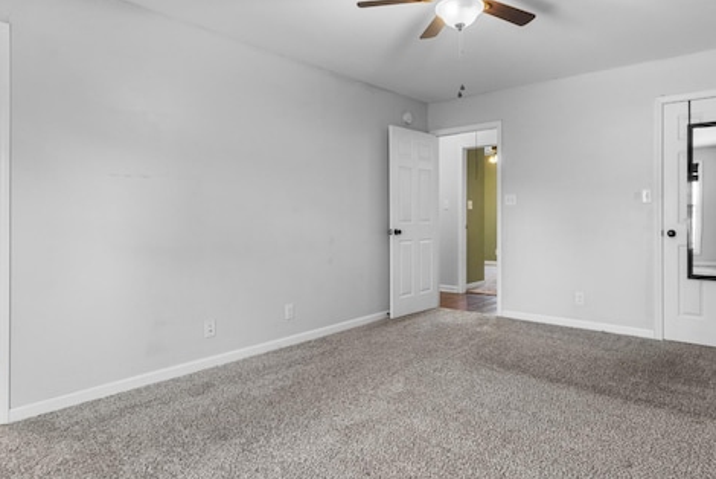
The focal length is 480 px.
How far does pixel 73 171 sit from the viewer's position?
2.98 m

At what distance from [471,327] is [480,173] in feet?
11.0

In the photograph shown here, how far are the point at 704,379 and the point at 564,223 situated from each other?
185 cm

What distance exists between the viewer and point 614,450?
2.20 metres

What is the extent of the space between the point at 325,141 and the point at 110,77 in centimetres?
183

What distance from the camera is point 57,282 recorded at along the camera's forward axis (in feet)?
9.67

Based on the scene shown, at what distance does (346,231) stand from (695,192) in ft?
10.1

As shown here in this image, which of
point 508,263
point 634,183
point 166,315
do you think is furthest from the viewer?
point 508,263

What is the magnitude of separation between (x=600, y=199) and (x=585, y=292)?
2.94 feet

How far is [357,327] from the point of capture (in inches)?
186

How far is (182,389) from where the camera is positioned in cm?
323

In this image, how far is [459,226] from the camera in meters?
6.69

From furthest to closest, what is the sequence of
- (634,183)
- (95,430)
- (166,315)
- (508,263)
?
(508,263), (634,183), (166,315), (95,430)

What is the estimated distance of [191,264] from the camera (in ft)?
11.6

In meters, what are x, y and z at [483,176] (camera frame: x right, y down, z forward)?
(2.00, -1.01, 7.38)

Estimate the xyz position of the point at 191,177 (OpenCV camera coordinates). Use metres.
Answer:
(-1.18, -0.45, 3.51)

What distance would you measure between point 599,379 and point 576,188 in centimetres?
200

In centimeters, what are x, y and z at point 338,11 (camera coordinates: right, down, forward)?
(-12, -153, 314)

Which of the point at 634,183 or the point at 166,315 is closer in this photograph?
the point at 166,315

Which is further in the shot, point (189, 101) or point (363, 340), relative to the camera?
point (363, 340)

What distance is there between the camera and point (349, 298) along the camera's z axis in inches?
186

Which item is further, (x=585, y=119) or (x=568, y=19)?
(x=585, y=119)

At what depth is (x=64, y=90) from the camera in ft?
9.59
